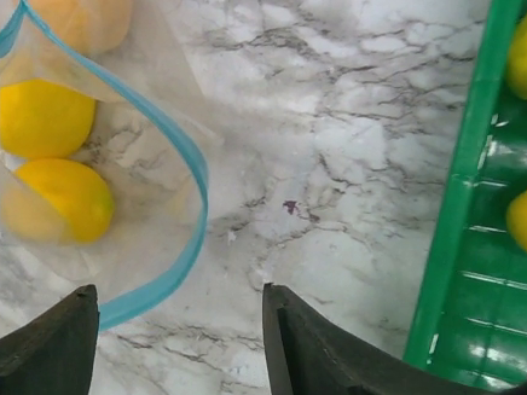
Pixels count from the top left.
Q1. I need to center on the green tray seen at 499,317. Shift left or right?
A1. Right

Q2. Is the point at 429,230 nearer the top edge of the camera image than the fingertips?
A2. Yes

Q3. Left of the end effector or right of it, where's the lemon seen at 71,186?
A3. Left

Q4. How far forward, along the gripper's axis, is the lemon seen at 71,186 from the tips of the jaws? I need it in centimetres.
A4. 14.5 cm

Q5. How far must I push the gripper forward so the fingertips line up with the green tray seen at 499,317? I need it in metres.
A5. 0.055 m

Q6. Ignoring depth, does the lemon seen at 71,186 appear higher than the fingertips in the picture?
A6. Yes

